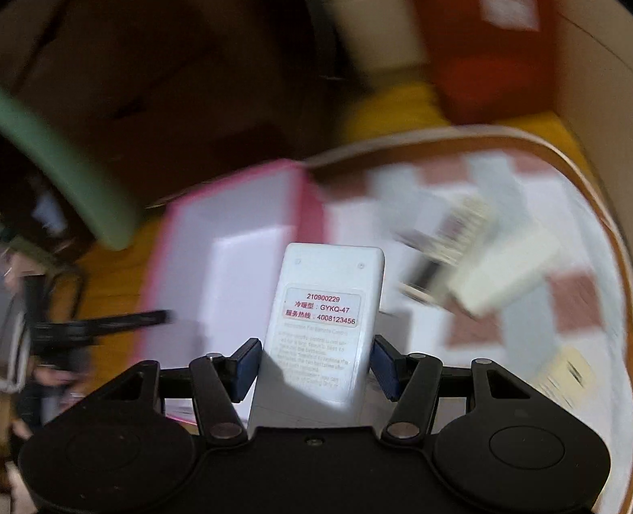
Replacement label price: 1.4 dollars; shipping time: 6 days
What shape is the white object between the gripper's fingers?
It is a flat, elongated rectangle with rounded corners.
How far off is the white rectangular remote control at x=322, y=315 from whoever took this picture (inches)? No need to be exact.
Approx. 5 inches
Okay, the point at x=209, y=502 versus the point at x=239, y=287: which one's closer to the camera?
The point at x=209, y=502
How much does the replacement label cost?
1.4 dollars
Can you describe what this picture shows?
A black gripper holds a white device with a printed label on its back, above a blurry scene with an open pink-edged box and a checkered cloth with several pale objects on it.
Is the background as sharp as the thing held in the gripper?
No, the background is blurry while the held object is much clearer.
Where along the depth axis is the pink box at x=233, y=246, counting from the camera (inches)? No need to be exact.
Approx. 18 inches
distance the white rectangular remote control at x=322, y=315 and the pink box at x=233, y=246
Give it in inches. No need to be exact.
Approx. 14 inches
